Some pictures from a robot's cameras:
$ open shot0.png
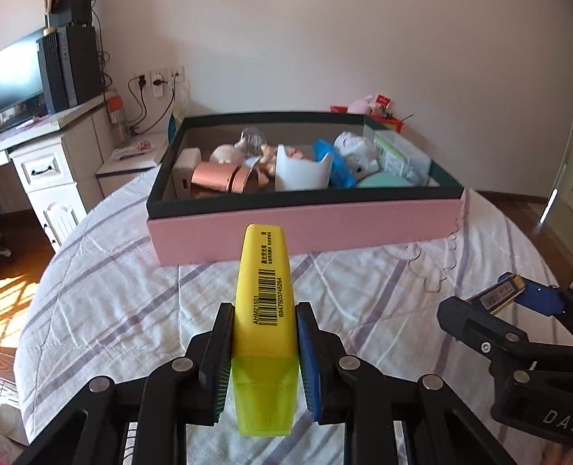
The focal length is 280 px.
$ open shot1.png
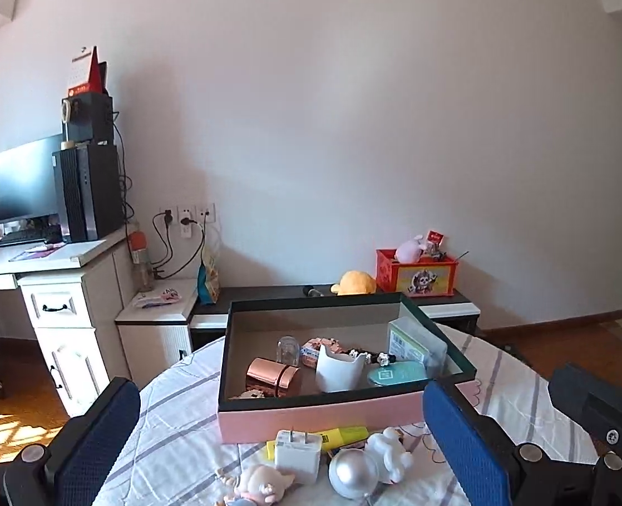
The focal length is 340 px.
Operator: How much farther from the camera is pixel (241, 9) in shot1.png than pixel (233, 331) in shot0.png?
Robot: 1154 millimetres.
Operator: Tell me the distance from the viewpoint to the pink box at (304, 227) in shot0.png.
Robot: 213 millimetres.
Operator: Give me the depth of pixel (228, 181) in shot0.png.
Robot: 234 millimetres.
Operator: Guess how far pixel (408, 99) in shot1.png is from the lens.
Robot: 1448 millimetres.
